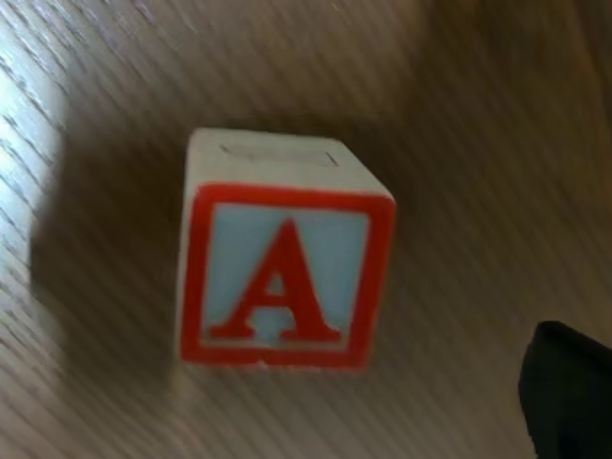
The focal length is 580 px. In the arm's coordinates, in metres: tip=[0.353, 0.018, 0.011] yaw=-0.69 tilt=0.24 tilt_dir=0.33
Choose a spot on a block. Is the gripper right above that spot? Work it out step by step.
Block: pixel (288, 206)
Spot straight below the gripper: (238, 349)
Offset right in the image ≈ 0.006 m
Offset up in the image ≈ 0.027 m
Image right, in the arm's axes = (cos(yaw), sin(yaw)) = (cos(-0.69), sin(-0.69)) = (0.771, -0.637)
Image up, in the arm's axes = (-sin(yaw), cos(yaw)) = (0.637, 0.771)
Move = offset right × image right + offset up × image up = 0.006 × (0.771, -0.637) + 0.027 × (0.637, 0.771) = (0.022, 0.017) m
Target = tip + move = (0.353, 0.018) + (0.022, 0.017) = (0.375, 0.035) m
Length of the move = √(0.022² + 0.017²) = 0.028 m
Lined up (within 0.02 m)? 0.028 ≥ 0.02, so no
